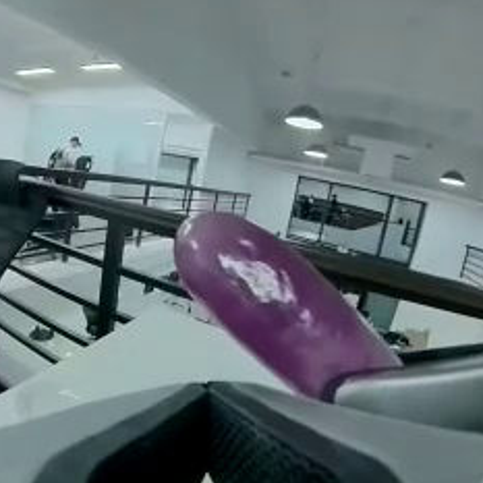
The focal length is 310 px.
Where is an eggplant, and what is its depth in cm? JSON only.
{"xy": [270, 301], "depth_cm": 12.2}
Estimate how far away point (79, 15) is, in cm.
226.7
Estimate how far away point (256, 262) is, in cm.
13.0
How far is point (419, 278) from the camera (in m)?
0.69
